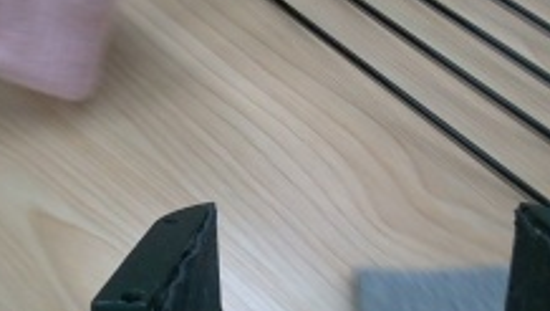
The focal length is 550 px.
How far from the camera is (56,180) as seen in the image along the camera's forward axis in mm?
231

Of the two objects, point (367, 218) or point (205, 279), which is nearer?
point (205, 279)

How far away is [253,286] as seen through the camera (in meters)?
0.202

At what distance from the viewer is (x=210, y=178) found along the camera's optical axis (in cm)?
23.1

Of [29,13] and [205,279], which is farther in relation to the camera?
[29,13]

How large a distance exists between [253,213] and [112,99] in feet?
0.290

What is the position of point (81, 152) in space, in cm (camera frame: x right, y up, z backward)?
(-8.1, 0.1, -24.0)

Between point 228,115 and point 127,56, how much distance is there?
0.062 metres

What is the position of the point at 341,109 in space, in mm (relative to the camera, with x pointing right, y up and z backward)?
(31, 20, -253)

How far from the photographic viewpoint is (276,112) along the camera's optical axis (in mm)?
252

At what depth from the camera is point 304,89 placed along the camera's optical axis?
260 millimetres

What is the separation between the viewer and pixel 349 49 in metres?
0.275

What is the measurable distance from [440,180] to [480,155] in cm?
2.3

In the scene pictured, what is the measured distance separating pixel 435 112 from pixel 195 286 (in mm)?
191

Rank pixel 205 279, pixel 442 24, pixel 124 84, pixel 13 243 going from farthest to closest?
pixel 442 24, pixel 124 84, pixel 13 243, pixel 205 279

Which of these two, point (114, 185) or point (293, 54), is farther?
point (293, 54)

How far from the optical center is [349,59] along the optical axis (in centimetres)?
27.2

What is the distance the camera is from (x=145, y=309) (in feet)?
0.226

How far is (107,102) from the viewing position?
0.842 feet

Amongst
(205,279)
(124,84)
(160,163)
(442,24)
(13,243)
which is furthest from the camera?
(442,24)

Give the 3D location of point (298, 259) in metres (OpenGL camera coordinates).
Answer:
(0.009, -0.040, -0.208)

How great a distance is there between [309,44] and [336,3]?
3.5cm

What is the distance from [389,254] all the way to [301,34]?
0.127 m
